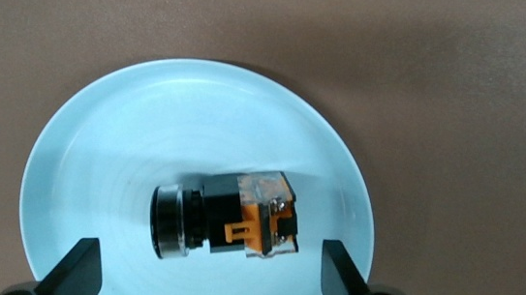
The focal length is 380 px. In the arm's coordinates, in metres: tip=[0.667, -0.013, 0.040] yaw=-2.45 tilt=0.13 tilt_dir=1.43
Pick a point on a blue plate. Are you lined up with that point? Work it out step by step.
Blue plate: pixel (67, 162)
Spot straight below the gripper: (213, 252)
Error right in the picture ~ -0.084 m
Error up in the picture ~ 0.032 m
Picture right, in the arm's axes = (cos(yaw), sin(yaw)) = (cos(-2.45), sin(-2.45)) = (-0.770, -0.638)
Picture up, in the arm's axes = (-sin(yaw), cos(yaw)) = (0.638, -0.770)
Move = error right * picture right + error up * picture up = -0.084 * (-0.770, -0.638) + 0.032 * (0.638, -0.770) = (0.085, 0.029) m
Target = tip + move = (0.667, -0.013) + (0.085, 0.029) = (0.752, 0.016) m
Distance to move = sqrt(0.085**2 + 0.029**2) = 0.090 m
Lined up (within 0.02 m)? 0.090 >= 0.02, so no
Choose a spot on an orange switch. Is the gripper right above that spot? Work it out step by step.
Orange switch: pixel (227, 216)
Spot straight below the gripper: (213, 252)
Error right in the picture ~ 0.006 m
Error up in the picture ~ 0.017 m
Picture right, in the arm's axes = (cos(yaw), sin(yaw)) = (cos(-2.45), sin(-2.45)) = (-0.770, -0.638)
Picture up, in the arm's axes = (-sin(yaw), cos(yaw)) = (0.638, -0.770)
Move = error right * picture right + error up * picture up = 0.006 * (-0.770, -0.638) + 0.017 * (0.638, -0.770) = (0.006, -0.017) m
Target = tip + move = (0.667, -0.013) + (0.006, -0.017) = (0.673, -0.030) m
Distance to move = sqrt(0.006**2 + (-0.017)**2) = 0.018 m
Lined up (within 0.02 m)? 0.018 < 0.02, so yes
